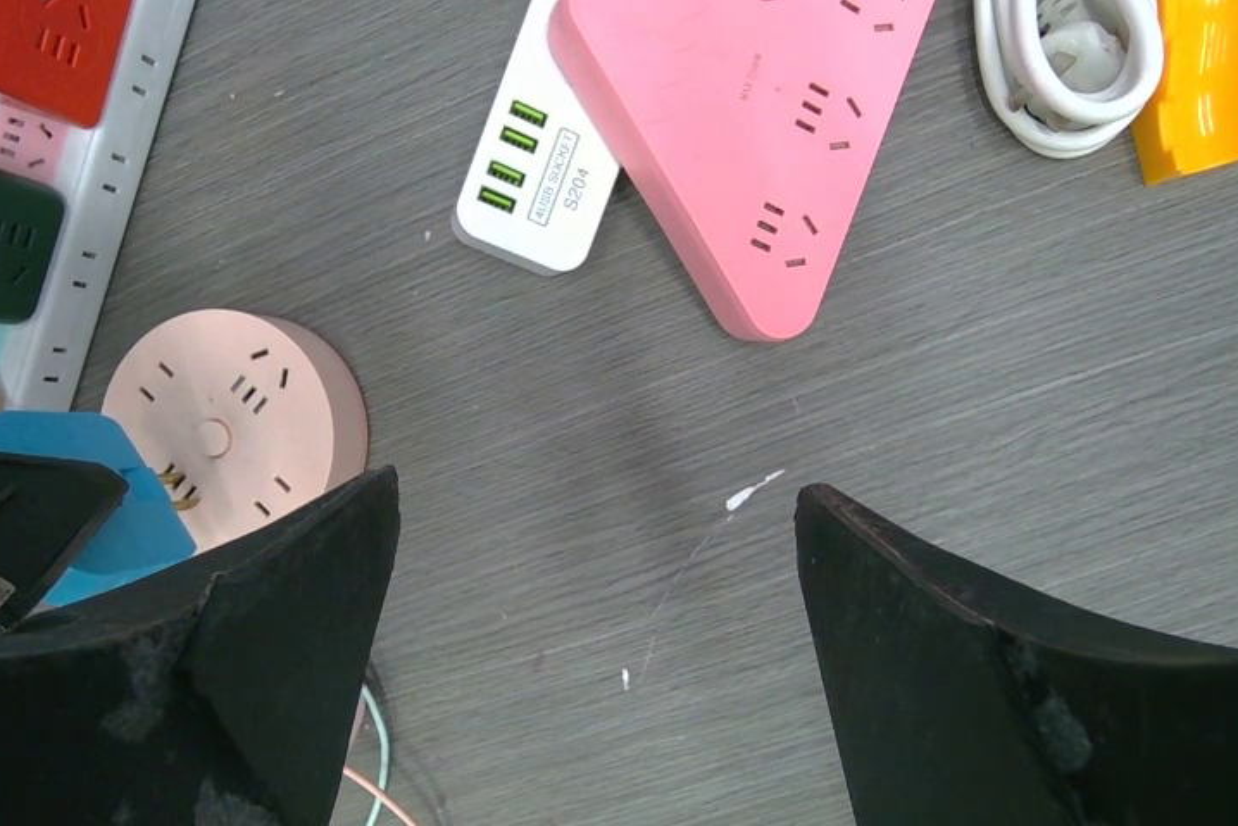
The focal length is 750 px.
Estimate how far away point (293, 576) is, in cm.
10.4
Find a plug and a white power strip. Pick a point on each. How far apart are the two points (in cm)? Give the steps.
Plug: at (140, 542), depth ≈ 24.1 cm
White power strip: at (542, 171), depth ≈ 25.8 cm
Gap across the image ≈ 18.1 cm
Depth gap = 25.8 - 24.1 = 1.7 cm
Distance = √(gap across the image² + depth gap²) = √(18.1² + 1.7²) = 18.2 cm
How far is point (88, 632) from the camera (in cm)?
7.2
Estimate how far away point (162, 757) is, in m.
0.074
